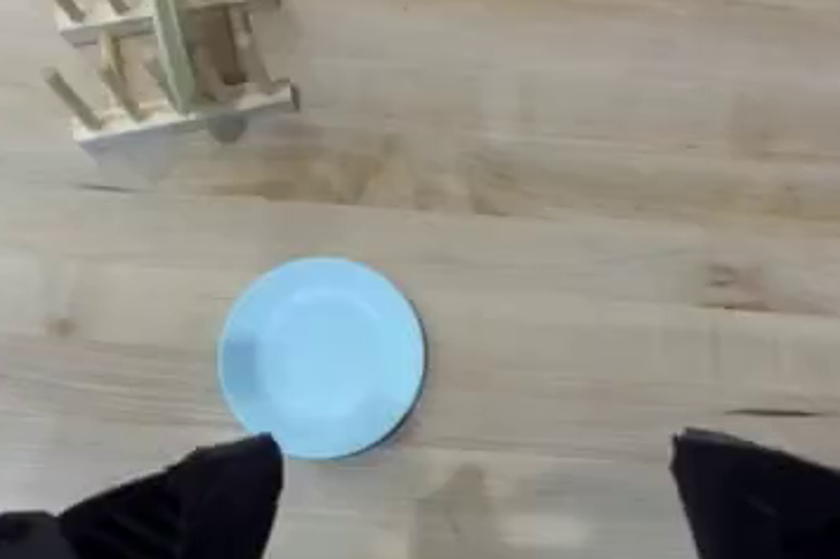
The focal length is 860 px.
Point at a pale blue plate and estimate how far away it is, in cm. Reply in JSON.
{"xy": [322, 354], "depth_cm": 48.4}
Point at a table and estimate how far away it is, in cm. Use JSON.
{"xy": [838, 239], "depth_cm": 49.9}
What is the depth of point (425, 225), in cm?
49.9
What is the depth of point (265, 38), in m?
0.515
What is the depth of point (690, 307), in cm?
49.3
